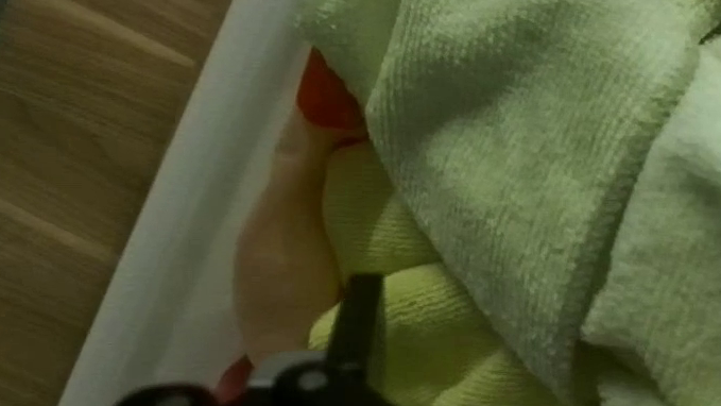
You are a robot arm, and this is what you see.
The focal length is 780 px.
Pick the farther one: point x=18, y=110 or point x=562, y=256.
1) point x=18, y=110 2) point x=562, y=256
1
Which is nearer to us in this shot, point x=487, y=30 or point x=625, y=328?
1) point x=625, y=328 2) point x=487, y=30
1
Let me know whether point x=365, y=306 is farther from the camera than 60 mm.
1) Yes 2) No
1
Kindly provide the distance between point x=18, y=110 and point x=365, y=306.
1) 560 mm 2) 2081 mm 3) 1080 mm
1
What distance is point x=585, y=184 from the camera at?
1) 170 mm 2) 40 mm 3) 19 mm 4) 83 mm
1
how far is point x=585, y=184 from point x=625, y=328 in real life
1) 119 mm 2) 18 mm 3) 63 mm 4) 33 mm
4
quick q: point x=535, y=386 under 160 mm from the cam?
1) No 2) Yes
1
